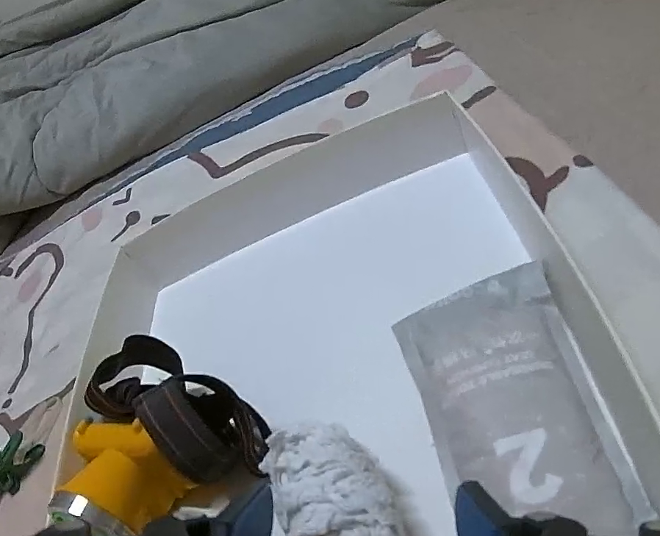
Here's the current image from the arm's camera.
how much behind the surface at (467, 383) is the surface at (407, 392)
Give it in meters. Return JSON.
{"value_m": 0.035}
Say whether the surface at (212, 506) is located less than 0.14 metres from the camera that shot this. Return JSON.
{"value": false}
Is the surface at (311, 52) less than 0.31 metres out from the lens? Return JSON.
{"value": false}
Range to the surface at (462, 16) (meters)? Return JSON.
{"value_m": 0.613}
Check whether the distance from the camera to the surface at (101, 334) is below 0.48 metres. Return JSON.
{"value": true}
